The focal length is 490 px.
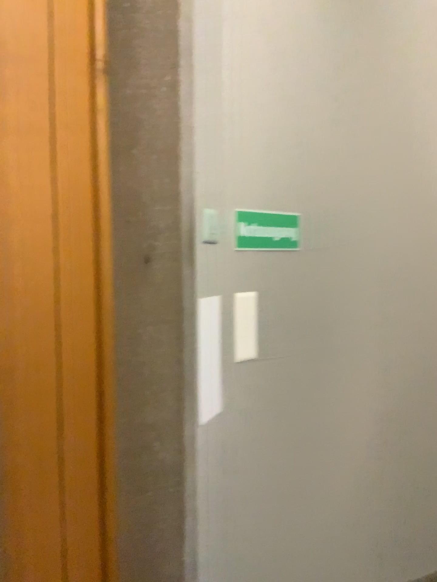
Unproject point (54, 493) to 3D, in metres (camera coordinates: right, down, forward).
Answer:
(-0.34, 0.43, 1.01)

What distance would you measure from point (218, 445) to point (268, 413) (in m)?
0.25

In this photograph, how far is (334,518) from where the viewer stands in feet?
5.99

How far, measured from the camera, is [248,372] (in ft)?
4.83

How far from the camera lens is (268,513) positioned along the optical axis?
5.29ft

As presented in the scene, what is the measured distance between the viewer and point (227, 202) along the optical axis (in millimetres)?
1395

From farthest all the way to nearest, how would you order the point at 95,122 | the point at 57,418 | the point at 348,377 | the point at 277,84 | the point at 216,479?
the point at 348,377, the point at 277,84, the point at 216,479, the point at 95,122, the point at 57,418

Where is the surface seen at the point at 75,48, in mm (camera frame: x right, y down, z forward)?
(-294, -490, 1012)

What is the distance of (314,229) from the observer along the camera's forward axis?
66.0 inches

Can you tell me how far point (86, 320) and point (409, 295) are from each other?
1.26 meters

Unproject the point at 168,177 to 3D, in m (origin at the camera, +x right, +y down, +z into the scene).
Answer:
(-0.11, -0.24, 1.10)

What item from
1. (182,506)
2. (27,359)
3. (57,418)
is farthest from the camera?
(182,506)

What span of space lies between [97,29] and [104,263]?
20.0 inches

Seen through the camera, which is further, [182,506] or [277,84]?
[277,84]

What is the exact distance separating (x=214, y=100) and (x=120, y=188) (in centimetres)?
38

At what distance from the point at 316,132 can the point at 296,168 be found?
0.17 meters

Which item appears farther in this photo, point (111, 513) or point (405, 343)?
point (405, 343)

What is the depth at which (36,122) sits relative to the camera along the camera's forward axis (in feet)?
3.06

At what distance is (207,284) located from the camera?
132cm

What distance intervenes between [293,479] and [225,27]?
4.67ft

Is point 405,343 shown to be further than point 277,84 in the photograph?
Yes

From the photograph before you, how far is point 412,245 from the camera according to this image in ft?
5.97

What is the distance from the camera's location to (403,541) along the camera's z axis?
1.96 meters
